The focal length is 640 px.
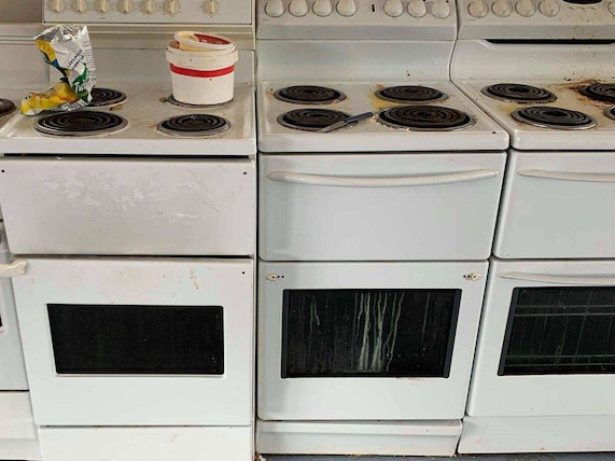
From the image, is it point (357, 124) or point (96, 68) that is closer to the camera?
point (357, 124)

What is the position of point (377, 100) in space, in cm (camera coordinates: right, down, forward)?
(18, -34, 169)

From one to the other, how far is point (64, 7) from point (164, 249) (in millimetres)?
799

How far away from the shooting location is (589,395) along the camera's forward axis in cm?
171

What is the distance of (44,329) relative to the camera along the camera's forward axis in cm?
140

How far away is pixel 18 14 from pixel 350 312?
1.29 meters

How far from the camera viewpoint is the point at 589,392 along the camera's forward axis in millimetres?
1706

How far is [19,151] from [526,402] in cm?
137

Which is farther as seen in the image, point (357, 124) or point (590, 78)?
point (590, 78)

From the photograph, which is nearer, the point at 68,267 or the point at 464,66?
the point at 68,267

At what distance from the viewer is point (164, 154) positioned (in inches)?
50.3

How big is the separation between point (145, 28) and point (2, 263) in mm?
754

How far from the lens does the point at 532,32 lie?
1844 millimetres

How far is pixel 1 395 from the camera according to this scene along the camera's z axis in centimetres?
152

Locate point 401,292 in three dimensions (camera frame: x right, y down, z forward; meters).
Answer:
(0.22, 0.15, 1.55)

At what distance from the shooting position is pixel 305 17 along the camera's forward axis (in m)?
1.78

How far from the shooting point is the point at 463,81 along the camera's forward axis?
188 centimetres

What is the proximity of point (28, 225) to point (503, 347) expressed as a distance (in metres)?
1.16

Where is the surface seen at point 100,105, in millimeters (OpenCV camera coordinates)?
(-507, -308, 1528)

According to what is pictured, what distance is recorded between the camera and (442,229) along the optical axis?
147 centimetres

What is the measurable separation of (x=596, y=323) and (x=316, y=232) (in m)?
0.76
